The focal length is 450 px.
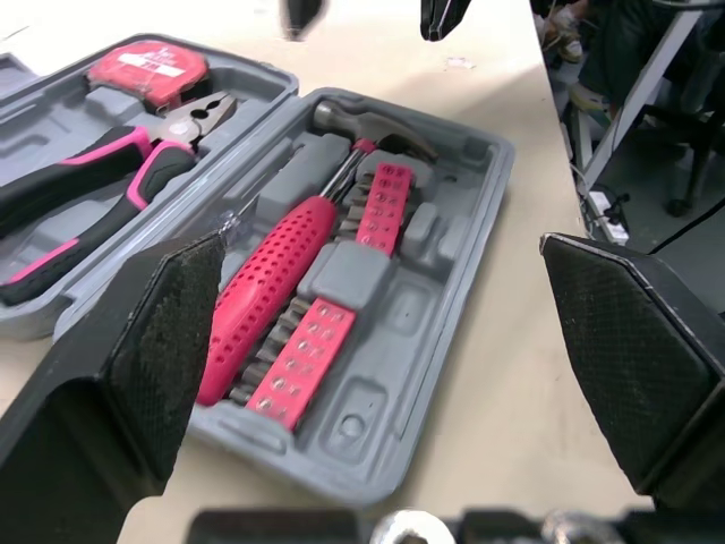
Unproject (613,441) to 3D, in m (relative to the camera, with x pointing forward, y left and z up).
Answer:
(0.074, -0.042, -0.029)

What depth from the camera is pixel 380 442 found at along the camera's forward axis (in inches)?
5.01

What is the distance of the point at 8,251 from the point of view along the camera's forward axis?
0.551 feet

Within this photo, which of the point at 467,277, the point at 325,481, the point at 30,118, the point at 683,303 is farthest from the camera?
the point at 30,118

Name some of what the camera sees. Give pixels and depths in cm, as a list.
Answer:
- pink-gripped hammer [289, 273]: 16.1 cm

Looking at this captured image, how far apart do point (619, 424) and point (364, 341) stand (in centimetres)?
9.1

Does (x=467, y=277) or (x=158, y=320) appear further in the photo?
(x=467, y=277)

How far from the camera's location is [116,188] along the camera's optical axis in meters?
0.198

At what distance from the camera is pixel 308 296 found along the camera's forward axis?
0.517ft

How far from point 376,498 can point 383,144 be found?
17.4 cm

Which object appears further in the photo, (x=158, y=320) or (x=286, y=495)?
(x=286, y=495)

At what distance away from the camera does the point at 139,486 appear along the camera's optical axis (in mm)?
65

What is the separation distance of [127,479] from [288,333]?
0.089 m

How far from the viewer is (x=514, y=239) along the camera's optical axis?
20.3 cm

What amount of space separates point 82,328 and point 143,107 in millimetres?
221

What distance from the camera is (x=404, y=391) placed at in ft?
0.452

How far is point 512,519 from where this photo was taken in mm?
52

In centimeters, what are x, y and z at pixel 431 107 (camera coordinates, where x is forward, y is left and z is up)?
(29.1, -4.3, 10.7)
